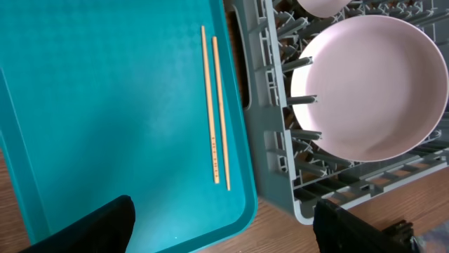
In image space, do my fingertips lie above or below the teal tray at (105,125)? The fingertips appear below the teal tray at (105,125) in the 2D image.
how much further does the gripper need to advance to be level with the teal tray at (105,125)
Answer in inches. Around 8.0 in to go.
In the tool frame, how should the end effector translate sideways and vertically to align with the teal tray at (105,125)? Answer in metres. It's 0.160 m left and 0.060 m down in the gripper's frame.
